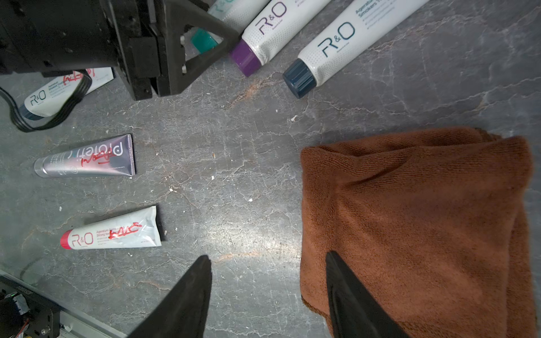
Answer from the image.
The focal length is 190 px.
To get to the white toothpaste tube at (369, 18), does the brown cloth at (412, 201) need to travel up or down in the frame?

up

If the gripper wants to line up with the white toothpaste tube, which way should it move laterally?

right

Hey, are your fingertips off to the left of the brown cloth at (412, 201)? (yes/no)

yes

